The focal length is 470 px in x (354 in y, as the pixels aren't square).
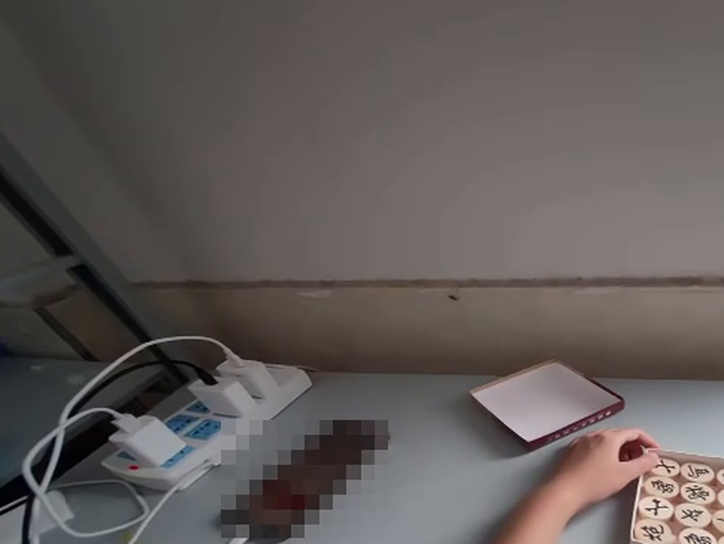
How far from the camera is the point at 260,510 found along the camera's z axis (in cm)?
42.2

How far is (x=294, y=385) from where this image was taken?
59.8cm

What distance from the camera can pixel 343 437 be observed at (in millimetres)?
463

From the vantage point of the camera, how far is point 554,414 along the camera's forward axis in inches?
16.02

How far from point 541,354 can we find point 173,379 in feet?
1.707

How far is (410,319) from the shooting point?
0.627 metres

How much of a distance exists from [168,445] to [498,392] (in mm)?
340

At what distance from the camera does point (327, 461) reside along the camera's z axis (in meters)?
0.452

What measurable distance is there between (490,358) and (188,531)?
0.406m

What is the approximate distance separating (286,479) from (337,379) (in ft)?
0.635

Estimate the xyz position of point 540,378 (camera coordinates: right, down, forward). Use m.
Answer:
(0.192, 0.150, 0.478)

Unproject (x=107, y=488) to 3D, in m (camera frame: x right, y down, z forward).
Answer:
(-0.259, 0.294, 0.508)

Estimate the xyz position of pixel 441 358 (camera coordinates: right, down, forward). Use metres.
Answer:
(0.104, 0.154, 0.630)

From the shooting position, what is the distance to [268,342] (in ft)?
2.439

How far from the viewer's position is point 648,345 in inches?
19.84

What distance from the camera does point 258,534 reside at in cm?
41.6
